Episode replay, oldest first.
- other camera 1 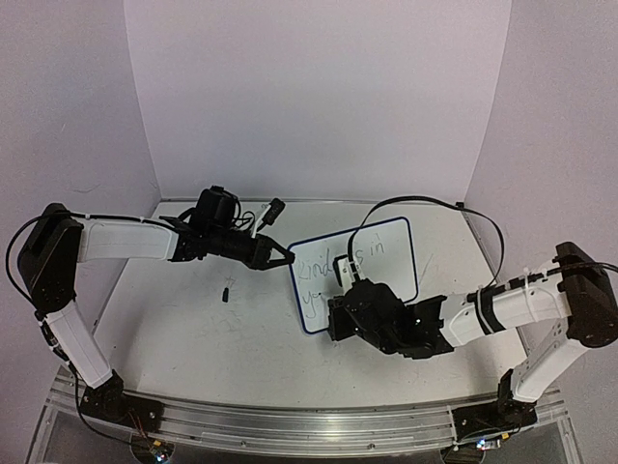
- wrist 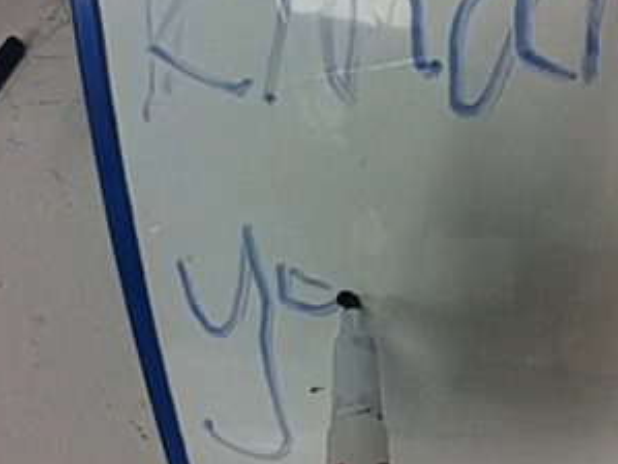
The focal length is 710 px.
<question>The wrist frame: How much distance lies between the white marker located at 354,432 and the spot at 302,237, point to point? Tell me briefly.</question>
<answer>Close to 41 mm.</answer>
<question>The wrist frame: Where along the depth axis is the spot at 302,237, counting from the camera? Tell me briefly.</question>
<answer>I'd say 136 mm.</answer>
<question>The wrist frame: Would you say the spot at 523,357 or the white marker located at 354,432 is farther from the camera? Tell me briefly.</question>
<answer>It would be the spot at 523,357.</answer>
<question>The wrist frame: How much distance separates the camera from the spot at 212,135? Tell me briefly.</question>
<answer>The camera is 130 mm from the spot at 212,135.</answer>
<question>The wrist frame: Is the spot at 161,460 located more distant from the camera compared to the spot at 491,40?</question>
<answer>Yes.</answer>
